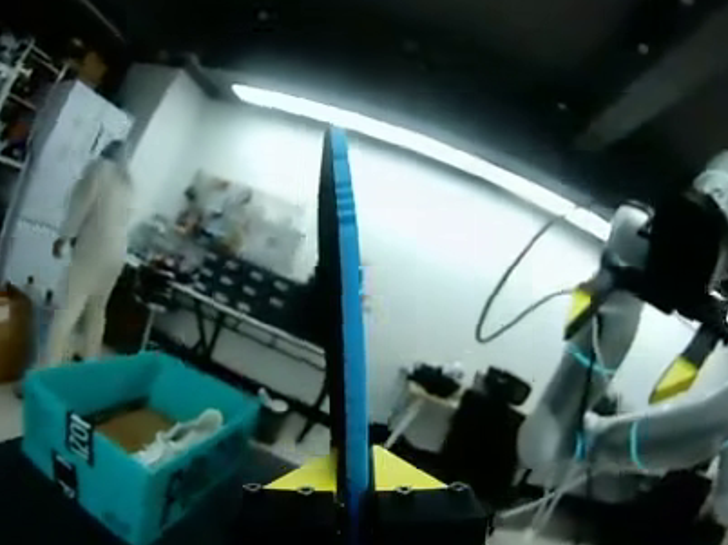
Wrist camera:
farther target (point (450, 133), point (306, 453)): Point (450, 133).
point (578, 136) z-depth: 8.4 ft.
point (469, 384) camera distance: 9.9 ft.
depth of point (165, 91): 9.7 ft.
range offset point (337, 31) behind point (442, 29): 1.4 ft.
